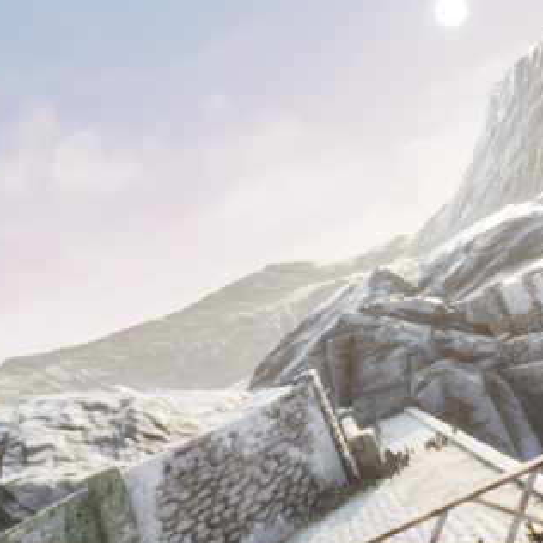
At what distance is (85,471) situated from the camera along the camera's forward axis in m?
16.0

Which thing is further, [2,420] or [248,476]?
[2,420]

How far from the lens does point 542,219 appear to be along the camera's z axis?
112 feet

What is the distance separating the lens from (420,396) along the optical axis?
2253 centimetres

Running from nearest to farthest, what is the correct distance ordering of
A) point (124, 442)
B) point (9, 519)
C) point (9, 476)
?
point (9, 519)
point (9, 476)
point (124, 442)

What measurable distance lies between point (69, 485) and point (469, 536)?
383 inches

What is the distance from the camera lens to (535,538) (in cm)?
860

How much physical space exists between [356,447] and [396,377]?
8.72 meters

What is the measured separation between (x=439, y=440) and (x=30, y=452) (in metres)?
13.1

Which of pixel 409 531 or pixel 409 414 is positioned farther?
pixel 409 414

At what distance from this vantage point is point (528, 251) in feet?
106

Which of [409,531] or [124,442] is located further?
[124,442]

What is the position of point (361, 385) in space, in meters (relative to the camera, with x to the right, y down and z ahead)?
(4.17, 4.93, 25.79)

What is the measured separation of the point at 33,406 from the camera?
2567 centimetres

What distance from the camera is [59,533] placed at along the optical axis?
12.5 meters

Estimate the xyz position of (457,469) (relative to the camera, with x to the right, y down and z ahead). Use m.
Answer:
(4.41, 4.50, 13.54)

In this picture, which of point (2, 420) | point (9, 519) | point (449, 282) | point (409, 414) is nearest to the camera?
point (9, 519)

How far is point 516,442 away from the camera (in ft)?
68.8

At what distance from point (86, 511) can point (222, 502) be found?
309cm

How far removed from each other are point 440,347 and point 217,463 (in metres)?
13.2

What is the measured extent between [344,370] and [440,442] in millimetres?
10536

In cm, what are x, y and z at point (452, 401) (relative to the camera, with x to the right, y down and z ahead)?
(719, 490, 2230)

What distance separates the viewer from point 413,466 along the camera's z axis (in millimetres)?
15490
